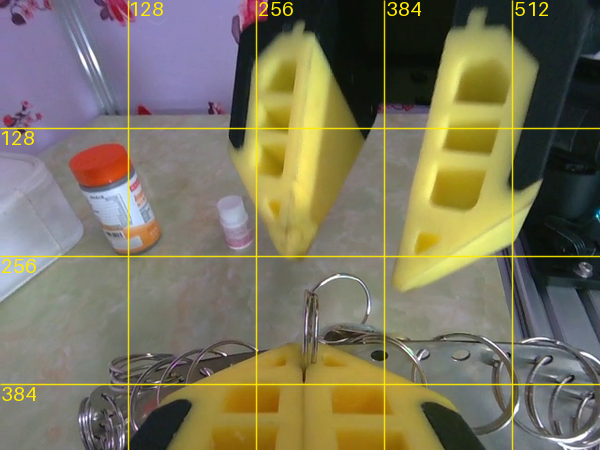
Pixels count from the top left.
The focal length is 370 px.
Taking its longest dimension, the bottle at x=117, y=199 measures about 113 mm.
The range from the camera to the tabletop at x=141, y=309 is 334 mm.
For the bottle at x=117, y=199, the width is 50 mm.
